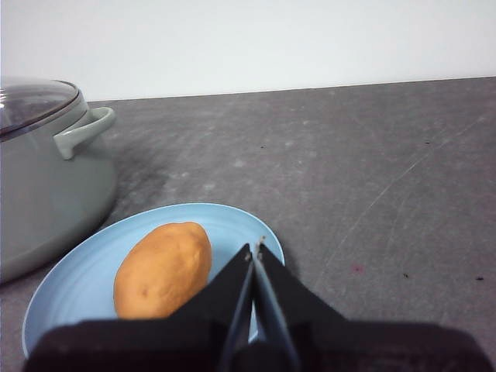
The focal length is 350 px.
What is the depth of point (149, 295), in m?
0.231
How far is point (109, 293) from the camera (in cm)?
29.6
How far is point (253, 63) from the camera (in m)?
0.744
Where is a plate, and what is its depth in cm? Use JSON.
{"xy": [78, 280], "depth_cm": 30.6}
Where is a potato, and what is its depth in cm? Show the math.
Location: (164, 267)
Opposite edges: (115, 310), (206, 235)
Span in the image = √((206 - 115)² + (310 - 235)²) = 118 px
Real span ≈ 8.3 cm
Distance from the camera = focal length · real span / span in the image = 350 · 8.3 / 118 = 24.6 cm
